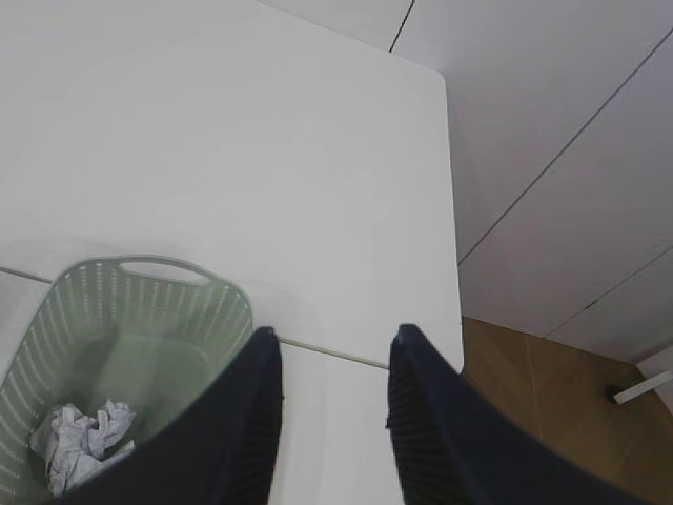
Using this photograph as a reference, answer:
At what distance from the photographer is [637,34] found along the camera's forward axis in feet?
2.69

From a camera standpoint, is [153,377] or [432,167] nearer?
[153,377]

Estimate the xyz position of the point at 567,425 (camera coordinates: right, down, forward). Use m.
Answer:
(0.634, 0.537, 1.444)

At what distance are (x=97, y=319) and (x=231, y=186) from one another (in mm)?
223

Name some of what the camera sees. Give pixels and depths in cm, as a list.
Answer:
- basket [159,268]: 41.5 cm

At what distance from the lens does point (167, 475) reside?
65 millimetres

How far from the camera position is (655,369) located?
1.61 m

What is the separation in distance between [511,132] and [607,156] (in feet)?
0.65

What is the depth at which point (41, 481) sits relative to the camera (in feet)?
1.21

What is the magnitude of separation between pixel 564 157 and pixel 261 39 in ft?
2.07

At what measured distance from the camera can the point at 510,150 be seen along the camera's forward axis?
1034mm

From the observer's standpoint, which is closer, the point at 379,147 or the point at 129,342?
the point at 129,342

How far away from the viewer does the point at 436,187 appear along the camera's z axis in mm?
722

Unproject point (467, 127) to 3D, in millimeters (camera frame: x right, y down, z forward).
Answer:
(249, -202, 1002)

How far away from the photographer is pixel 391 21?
2.804ft

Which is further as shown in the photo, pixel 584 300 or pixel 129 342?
pixel 584 300

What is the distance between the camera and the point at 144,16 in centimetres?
74.3

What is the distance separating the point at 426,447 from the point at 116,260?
0.37 meters
